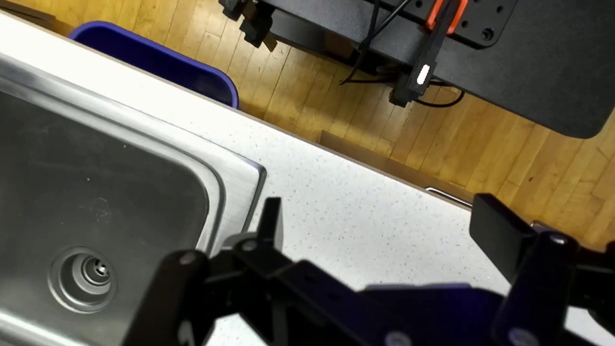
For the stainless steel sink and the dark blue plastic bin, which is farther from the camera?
dark blue plastic bin
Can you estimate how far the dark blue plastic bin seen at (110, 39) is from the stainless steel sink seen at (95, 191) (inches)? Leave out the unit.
16.8
